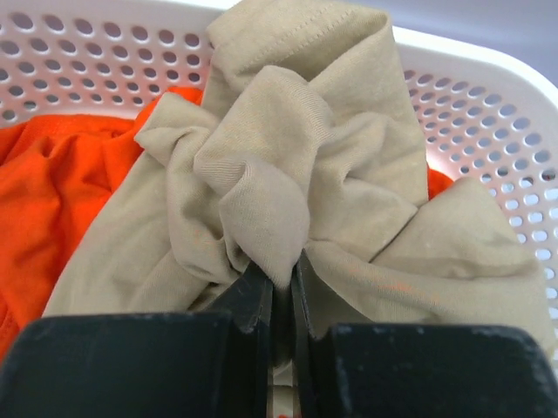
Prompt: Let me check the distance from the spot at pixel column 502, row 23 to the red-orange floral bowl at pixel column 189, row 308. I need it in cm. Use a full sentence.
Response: I can't tell, because I don't see any red-orange floral bowl.

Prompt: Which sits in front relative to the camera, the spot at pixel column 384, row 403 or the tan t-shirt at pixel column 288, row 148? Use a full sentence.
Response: The spot at pixel column 384, row 403 and the tan t-shirt at pixel column 288, row 148 differ in depth, and the closer of them is the spot at pixel column 384, row 403.

